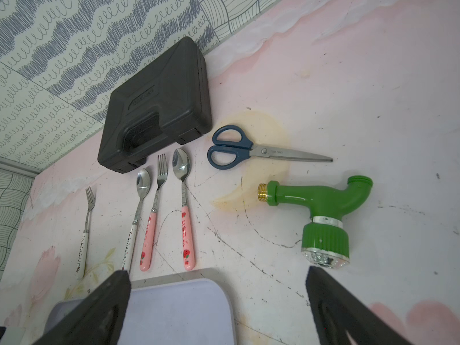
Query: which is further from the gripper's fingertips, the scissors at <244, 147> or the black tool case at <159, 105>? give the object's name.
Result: the black tool case
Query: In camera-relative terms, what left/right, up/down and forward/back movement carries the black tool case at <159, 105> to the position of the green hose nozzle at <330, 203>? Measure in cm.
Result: 20.3 centimeters to the right, 13.0 centimeters down, 14.0 centimeters back
